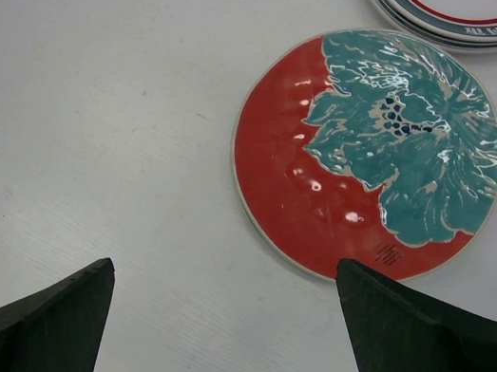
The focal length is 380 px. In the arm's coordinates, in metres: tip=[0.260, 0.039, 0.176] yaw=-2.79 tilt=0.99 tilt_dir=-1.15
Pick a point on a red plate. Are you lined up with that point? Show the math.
Red plate: pixel (299, 189)
Spot straight below the gripper: (246, 266)
Gap right in the picture ≈ 0.046 m
Gap up in the picture ≈ 0.063 m
Picture right, in the arm's axes = (cos(yaw), sin(yaw)) = (cos(-2.79), sin(-2.79)) = (-0.939, -0.344)
Picture up, in the arm's axes = (-sin(yaw), cos(yaw)) = (0.344, -0.939)
Move = gap right × picture right + gap up × picture up = 0.046 × (-0.939, -0.344) + 0.063 × (0.344, -0.939) = (-0.022, -0.075) m
Target = tip + move = (0.260, 0.039) + (-0.022, -0.075) = (0.238, -0.036) m
Distance to move = √((-0.022)² + (-0.075)²) = 0.078 m
Lined up (within 0.02 m)? 0.078 ≥ 0.02, so no
